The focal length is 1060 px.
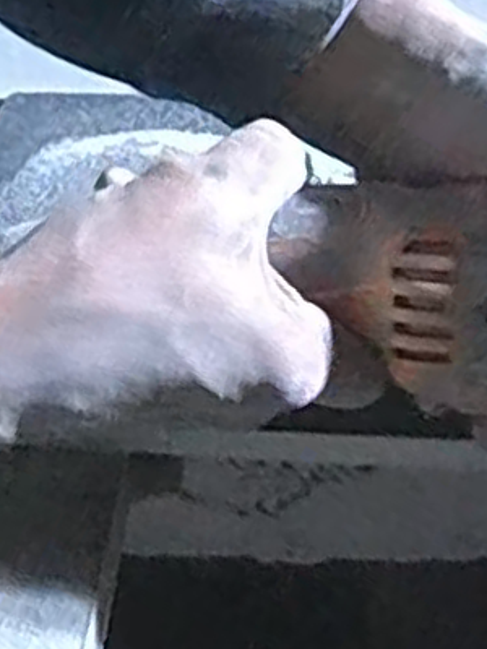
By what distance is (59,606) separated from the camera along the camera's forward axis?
33.6 centimetres

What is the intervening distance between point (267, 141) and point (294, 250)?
3.2 centimetres

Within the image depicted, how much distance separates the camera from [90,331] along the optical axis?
27.3cm

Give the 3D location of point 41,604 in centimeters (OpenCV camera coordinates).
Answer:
(-6.5, 9.1, 33.7)

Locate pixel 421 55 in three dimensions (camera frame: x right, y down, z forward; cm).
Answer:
(5.0, -7.5, 30.4)

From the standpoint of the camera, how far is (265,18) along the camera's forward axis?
317mm

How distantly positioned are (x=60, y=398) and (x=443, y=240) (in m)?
0.113

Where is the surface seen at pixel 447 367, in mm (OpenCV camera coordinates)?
(58, 12, 301)

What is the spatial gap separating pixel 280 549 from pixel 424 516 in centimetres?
7.5

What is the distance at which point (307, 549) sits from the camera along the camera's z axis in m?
0.506

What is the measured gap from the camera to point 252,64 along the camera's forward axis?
1.081 ft

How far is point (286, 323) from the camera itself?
0.973ft

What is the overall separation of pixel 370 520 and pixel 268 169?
23.1cm

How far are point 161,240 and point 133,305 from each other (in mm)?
19

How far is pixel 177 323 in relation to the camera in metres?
0.281

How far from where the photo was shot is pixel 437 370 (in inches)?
11.96

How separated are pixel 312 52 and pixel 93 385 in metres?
0.119

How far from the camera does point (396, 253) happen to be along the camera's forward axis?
29.9 centimetres
